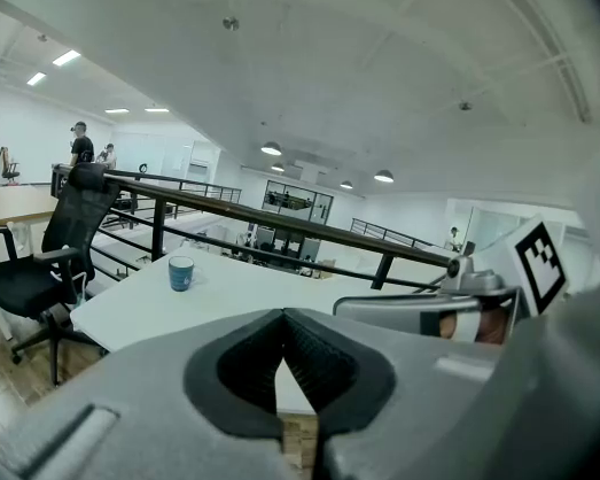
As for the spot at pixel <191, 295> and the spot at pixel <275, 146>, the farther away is the spot at pixel <275, 146>.
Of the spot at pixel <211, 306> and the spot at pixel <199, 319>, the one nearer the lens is the spot at pixel <199, 319>.
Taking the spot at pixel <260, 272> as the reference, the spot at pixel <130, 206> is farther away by 120.7cm.
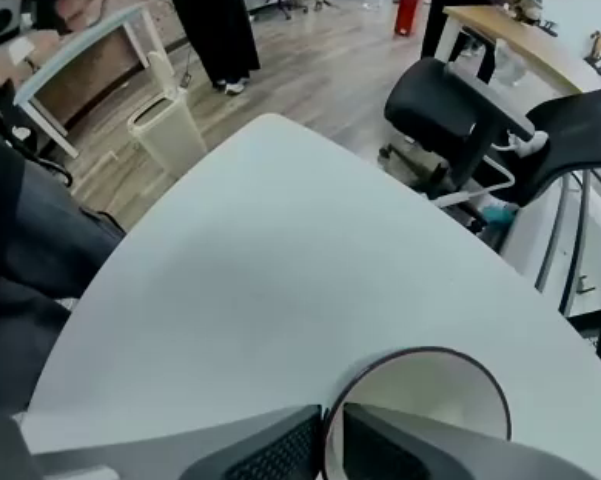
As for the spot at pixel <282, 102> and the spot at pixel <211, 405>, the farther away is the spot at pixel <282, 102>.
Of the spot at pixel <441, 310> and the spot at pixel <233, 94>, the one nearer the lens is the spot at pixel <441, 310>.
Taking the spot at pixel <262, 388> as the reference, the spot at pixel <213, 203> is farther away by 8.0cm.
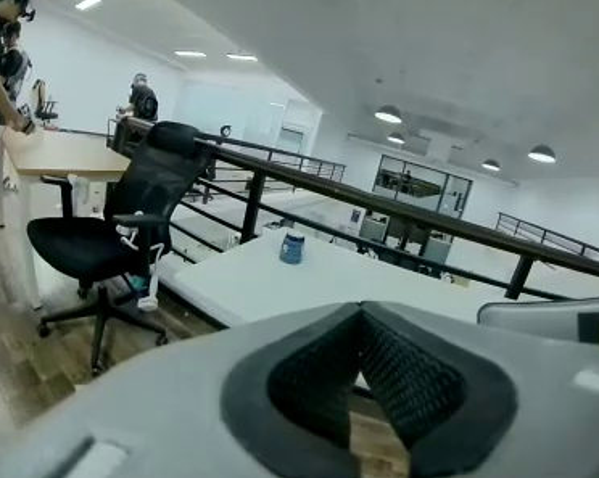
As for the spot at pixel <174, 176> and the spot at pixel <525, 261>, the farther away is the spot at pixel <174, 176>.
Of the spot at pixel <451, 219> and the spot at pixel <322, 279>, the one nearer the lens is the spot at pixel <322, 279>.
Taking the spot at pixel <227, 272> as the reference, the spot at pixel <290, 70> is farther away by 271.7cm.
